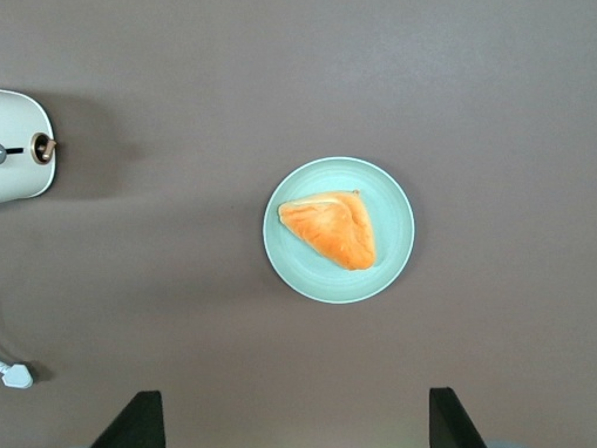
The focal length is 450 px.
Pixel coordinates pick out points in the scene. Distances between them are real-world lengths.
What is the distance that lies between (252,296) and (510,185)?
385 millimetres

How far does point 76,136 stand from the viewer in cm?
62.0

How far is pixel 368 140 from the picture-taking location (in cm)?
58.7

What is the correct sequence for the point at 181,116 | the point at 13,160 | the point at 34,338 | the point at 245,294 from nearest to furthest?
the point at 13,160 < the point at 181,116 < the point at 245,294 < the point at 34,338

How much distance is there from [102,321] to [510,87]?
0.65 metres

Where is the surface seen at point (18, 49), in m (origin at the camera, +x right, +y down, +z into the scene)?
(-0.358, -0.223, 0.602)

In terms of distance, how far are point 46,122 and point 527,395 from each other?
0.77 metres

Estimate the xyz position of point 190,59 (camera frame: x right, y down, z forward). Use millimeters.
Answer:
(-136, -209, 585)

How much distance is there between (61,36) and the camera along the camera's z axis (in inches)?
23.36

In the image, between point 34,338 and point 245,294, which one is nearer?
point 245,294

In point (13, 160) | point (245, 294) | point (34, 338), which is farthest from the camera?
point (34, 338)

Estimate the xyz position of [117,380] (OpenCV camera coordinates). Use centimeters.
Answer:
(-27.3, 23.7, 69.6)

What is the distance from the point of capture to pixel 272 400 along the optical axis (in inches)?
26.85

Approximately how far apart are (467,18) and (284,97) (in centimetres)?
24.7

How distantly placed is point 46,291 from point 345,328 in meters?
0.44

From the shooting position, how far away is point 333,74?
57.3cm

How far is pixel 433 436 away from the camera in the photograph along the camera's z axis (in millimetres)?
128

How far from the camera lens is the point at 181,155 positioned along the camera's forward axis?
0.61 metres

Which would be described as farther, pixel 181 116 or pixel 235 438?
pixel 235 438

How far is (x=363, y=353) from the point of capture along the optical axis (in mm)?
653

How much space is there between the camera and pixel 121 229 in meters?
0.64

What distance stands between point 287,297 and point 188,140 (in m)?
0.25

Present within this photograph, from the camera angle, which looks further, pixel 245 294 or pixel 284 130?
pixel 245 294
